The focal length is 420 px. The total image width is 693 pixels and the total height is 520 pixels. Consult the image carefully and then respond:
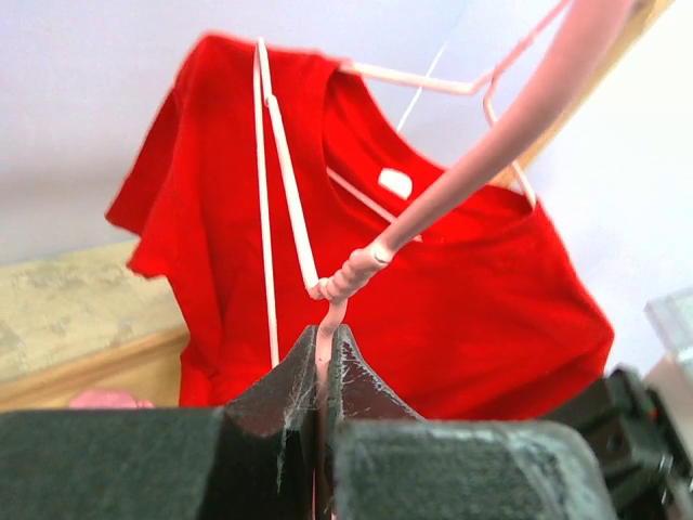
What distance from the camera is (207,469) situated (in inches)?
1.39

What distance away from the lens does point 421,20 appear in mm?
695

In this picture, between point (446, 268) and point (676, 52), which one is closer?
point (446, 268)

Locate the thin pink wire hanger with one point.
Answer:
[509, 128]

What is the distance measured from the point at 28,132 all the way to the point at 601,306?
2.738ft

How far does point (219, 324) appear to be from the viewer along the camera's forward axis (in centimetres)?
50.3

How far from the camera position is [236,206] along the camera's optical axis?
0.40 meters

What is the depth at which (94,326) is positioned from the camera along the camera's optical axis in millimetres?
544

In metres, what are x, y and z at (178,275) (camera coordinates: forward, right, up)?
(0.441, -0.183, -0.013)

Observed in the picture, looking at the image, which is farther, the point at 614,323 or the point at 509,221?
the point at 614,323

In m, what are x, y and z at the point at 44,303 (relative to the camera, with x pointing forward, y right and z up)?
(0.537, -0.396, -0.052)

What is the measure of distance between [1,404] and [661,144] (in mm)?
868

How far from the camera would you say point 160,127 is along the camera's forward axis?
0.39m

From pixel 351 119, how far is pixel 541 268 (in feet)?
0.59

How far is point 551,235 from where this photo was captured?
0.30 metres

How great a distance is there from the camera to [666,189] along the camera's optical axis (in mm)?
599

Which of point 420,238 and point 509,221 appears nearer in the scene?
point 509,221
